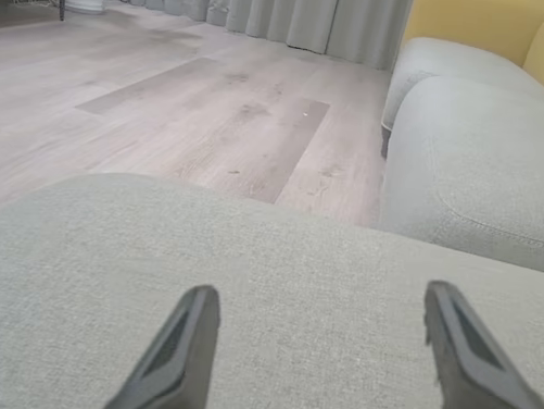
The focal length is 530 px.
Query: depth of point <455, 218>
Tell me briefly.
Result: Point <455, 218> appears at a camera distance of 69.6 cm.
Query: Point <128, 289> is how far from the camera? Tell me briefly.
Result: The camera sees point <128, 289> at a depth of 34.3 cm.
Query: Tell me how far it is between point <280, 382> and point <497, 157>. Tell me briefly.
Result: Straight-line distance, point <280, 382> to point <497, 157>: 71.1 cm.
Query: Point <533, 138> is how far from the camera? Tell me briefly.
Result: Along the camera's viewing axis, point <533, 138> is 101.5 cm out.
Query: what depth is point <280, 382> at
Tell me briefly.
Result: The estimated depth of point <280, 382> from the camera is 28.2 cm.
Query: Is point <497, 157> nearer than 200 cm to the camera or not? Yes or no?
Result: Yes.
